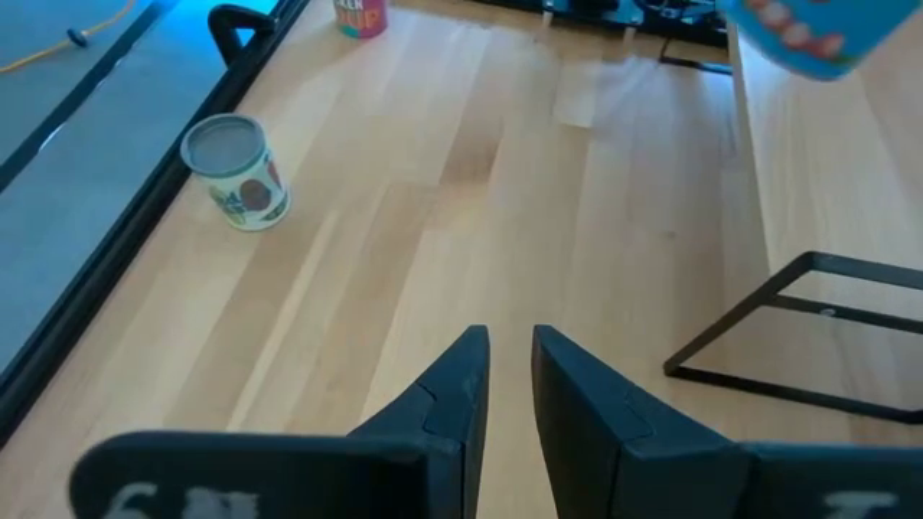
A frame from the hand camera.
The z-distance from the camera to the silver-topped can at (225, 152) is 37.9 cm.
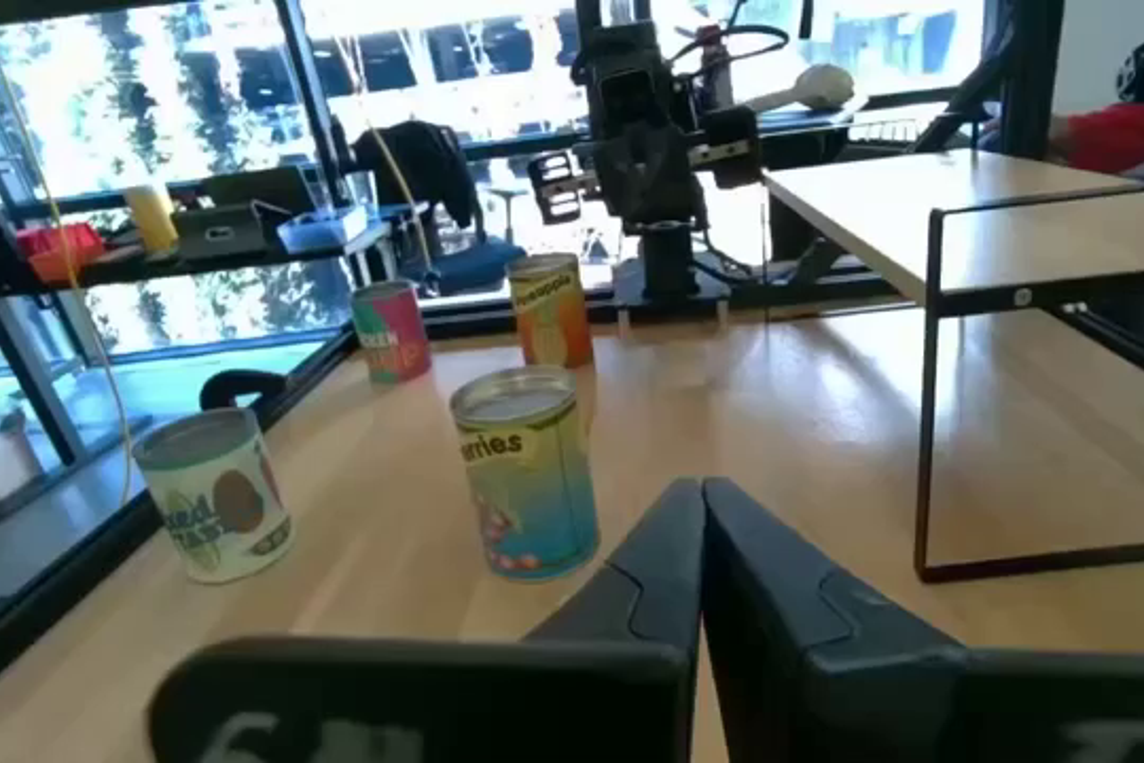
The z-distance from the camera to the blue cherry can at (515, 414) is 33.9 cm.
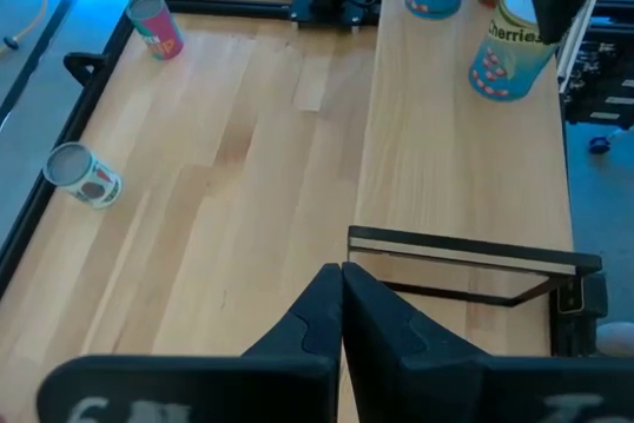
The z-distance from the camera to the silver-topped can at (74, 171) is 51.0 cm.
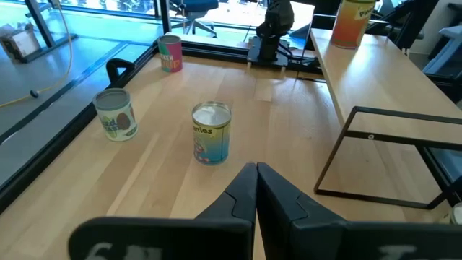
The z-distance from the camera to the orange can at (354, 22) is 50.0 cm.
